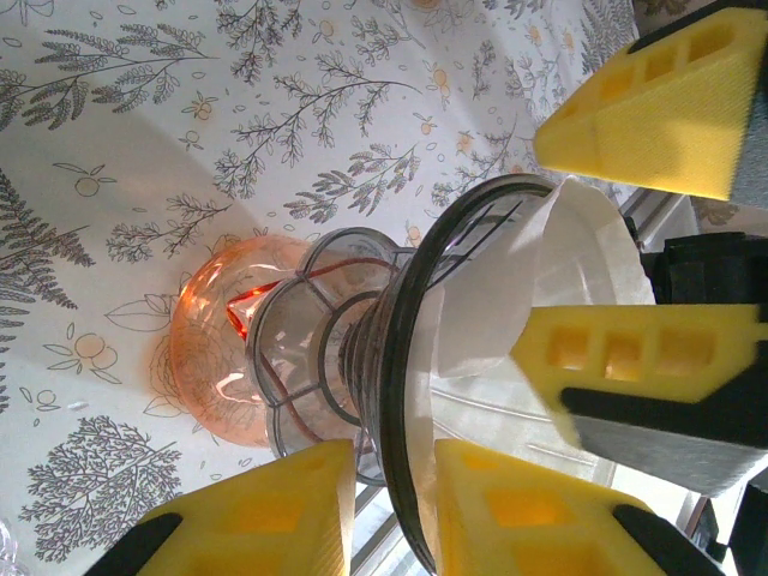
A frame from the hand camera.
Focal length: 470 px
<question>To reach the white coffee filter at [564, 265] in this image, which way should the orange saucer at [198, 361] go vertically?</question>
<answer>up</answer>
<question>Is the orange saucer at [198, 361] a place that the white coffee filter at [564, 265] reaches by moving closer to the camera or farther from the camera?</question>
<answer>farther</answer>
<question>Name the horizontal direction in the image that the white coffee filter at [564, 265] should be moved to align with the gripper.</question>
<answer>left</answer>
<question>Versus the orange saucer at [198, 361], is the white coffee filter at [564, 265] further right or further left in the image?</question>
<answer>right</answer>
